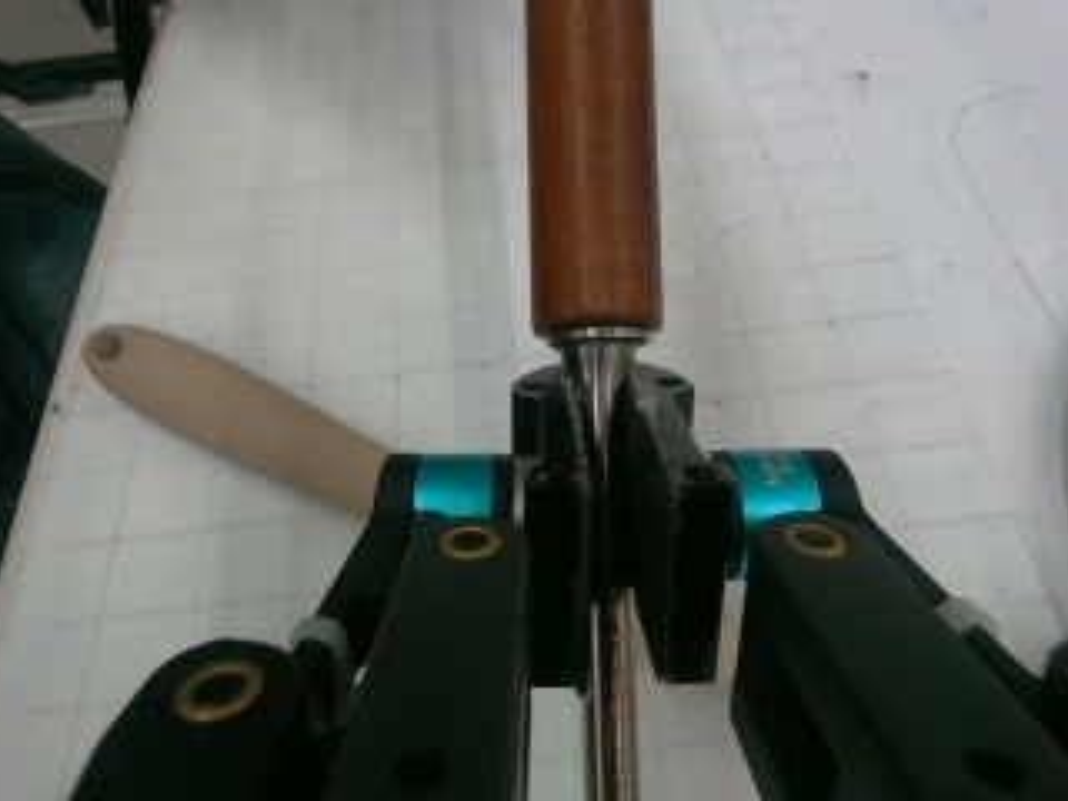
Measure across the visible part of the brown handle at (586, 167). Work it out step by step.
True size ≈ 1.7 cm
Opposite edges: (533, 168), (656, 166)
Size in pixels = √((656 - 533)² + (168 - 166)²) = 123 px
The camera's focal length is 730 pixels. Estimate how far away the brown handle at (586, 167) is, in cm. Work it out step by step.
Distance = focal length · true size / size in pixels = 730 · 1.7 / 123 = 10.1 cm
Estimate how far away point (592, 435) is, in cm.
9.6
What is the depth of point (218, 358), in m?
0.193
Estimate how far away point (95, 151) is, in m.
1.278
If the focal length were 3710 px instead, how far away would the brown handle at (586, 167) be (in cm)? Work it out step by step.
Distance = focal length · true size / size in pixels = 3710 · 1.7 / 123 = 51.3 cm
